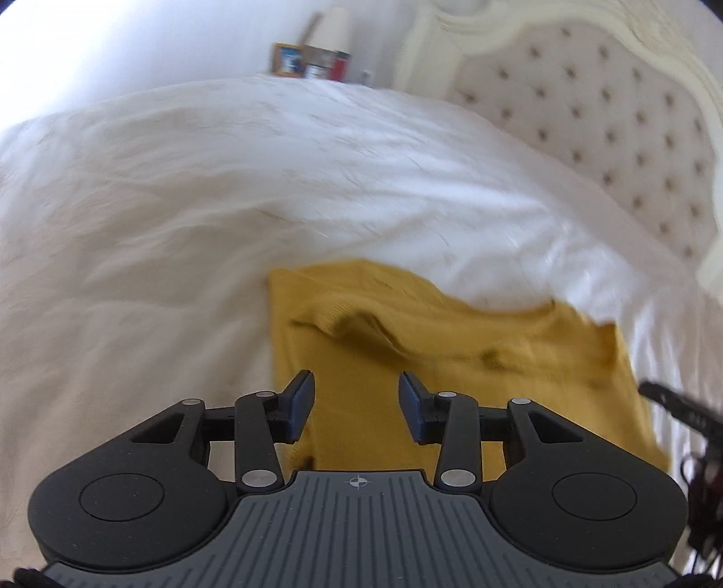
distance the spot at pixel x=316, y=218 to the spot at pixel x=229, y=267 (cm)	10.9
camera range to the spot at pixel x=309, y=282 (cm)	25.1
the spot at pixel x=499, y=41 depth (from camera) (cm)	92.8
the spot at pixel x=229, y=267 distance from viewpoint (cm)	23.9
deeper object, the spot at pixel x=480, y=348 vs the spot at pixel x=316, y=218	spot at pixel x=316, y=218
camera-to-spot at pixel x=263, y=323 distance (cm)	22.0
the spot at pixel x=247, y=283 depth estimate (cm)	23.6
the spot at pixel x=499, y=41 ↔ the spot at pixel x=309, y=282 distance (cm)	134.5
